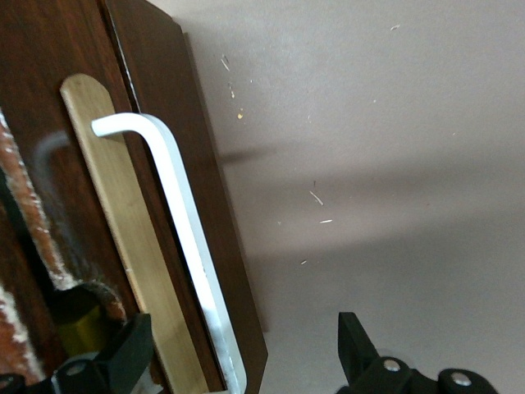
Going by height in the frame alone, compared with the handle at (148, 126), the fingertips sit lower.
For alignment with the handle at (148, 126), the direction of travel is left.
